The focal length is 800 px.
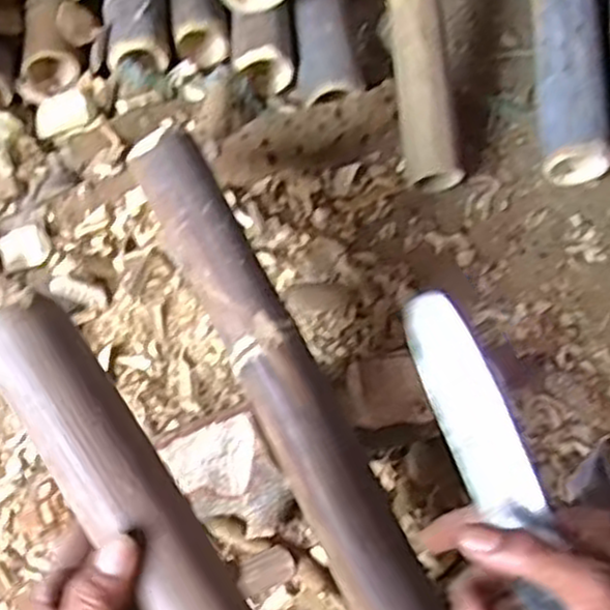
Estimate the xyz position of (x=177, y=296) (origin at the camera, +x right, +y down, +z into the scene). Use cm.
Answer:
(-11.4, -0.5, 69.7)

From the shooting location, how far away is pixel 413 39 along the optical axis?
76.7 cm

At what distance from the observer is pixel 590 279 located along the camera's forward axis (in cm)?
74.4

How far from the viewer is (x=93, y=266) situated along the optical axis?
2.243 feet

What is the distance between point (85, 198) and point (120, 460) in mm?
386

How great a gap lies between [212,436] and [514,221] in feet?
1.185

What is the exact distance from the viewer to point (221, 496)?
56.6 cm

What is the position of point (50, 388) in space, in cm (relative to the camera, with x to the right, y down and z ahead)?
(-12.5, 4.1, 37.6)

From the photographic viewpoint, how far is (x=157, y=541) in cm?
36.2

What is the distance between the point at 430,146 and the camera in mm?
746

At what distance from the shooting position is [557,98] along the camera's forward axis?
0.773m

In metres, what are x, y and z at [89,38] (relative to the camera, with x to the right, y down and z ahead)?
(-0.211, -0.254, 0.781)

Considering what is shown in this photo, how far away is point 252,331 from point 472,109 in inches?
14.71

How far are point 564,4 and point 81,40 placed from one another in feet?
1.495

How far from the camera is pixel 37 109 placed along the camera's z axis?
77.3 centimetres

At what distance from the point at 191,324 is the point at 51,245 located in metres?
0.141

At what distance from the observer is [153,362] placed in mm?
663
